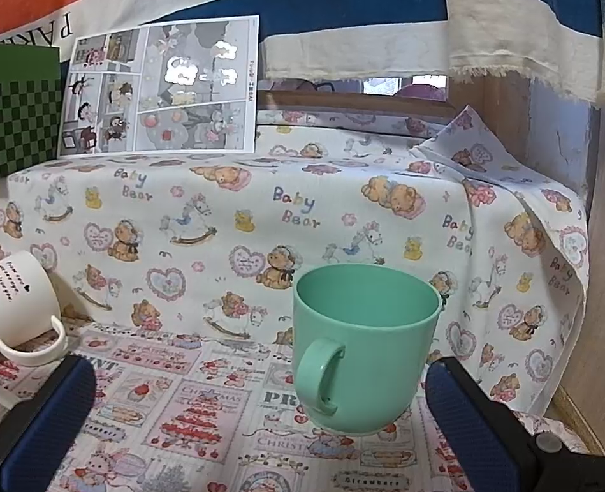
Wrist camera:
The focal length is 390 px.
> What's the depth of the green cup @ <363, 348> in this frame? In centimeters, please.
Around 19.6 centimeters.
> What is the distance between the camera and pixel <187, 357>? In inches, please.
Around 11.8 inches.
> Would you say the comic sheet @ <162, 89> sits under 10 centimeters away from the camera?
No.
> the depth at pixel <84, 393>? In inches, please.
Around 3.4 inches.
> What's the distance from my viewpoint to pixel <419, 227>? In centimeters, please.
Around 28.9 centimeters.
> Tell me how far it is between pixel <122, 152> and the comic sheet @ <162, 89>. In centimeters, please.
Around 7.9 centimeters.
